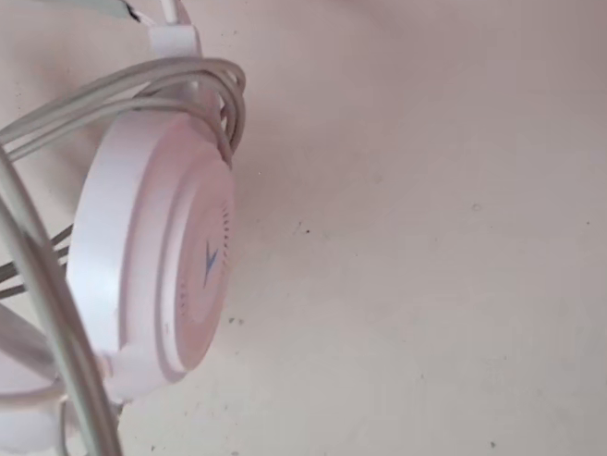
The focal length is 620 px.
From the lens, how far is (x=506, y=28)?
0.378 metres

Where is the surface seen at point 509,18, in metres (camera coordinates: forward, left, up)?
(0.380, -0.107, 0.110)

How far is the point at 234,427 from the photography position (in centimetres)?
33.8

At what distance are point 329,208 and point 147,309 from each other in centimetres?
18.3

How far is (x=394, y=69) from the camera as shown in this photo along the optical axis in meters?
0.373

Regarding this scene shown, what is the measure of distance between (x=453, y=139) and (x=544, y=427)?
0.450 feet

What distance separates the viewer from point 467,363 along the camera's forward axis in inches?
13.68

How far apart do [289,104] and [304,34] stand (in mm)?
42

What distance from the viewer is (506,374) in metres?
0.347

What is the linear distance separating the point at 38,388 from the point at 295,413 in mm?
180

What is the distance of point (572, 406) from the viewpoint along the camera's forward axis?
0.346m

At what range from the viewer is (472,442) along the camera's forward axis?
0.341m

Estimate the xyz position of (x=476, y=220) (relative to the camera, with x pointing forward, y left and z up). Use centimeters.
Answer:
(36.0, -8.3, 0.5)

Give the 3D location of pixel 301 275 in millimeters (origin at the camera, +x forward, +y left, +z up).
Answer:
(352, 5, -23)

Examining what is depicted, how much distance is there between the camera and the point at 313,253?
0.354 metres

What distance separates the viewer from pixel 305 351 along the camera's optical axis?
1.133ft
